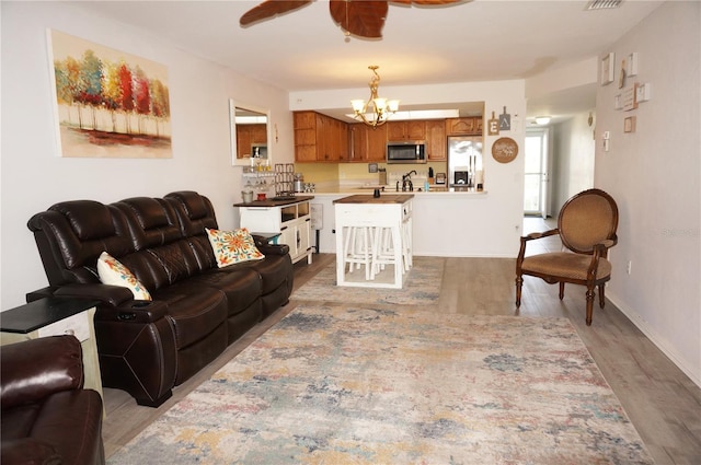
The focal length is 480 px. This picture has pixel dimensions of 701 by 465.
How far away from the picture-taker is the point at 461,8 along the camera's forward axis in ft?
11.4

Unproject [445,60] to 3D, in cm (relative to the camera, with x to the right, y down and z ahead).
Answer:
(101, -184, 512)

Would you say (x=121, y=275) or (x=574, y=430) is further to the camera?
(x=121, y=275)

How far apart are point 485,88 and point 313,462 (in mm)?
5650

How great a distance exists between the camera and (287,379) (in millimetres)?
2891

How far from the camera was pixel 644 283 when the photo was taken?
372 centimetres

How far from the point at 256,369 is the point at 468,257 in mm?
4334

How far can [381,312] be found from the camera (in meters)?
4.19

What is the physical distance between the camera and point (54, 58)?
3.06 m

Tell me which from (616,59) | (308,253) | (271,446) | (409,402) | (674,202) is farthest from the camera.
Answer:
(308,253)

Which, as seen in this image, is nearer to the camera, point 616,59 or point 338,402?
point 338,402

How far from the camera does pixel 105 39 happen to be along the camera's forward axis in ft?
11.7

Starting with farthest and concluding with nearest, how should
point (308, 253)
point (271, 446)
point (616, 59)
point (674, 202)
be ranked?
point (308, 253), point (616, 59), point (674, 202), point (271, 446)

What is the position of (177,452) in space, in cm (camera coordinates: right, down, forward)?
(-78, 99, 216)

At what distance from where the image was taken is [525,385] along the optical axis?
9.04 feet

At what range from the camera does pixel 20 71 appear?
9.37 ft

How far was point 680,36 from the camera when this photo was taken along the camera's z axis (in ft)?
10.3

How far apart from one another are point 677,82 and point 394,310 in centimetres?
267

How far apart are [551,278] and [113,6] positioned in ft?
12.8

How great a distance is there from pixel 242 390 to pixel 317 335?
0.95 metres

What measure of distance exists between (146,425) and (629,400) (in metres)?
2.53

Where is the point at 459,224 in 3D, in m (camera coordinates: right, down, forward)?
(1.55, -0.11, 6.80)
